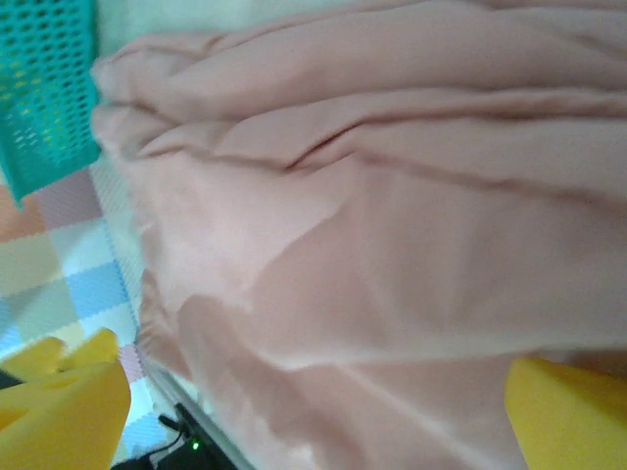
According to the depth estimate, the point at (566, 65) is 10.2 centimeters from the camera.
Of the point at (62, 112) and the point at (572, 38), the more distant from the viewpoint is the point at (62, 112).
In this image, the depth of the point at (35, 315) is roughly 64.9 centimeters.
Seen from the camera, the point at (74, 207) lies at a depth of 66.2 centimeters.
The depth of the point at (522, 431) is 8.7 centimeters.
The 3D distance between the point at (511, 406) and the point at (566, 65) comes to 9.0 centimeters.
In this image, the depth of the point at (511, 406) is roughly 9.2 centimeters.
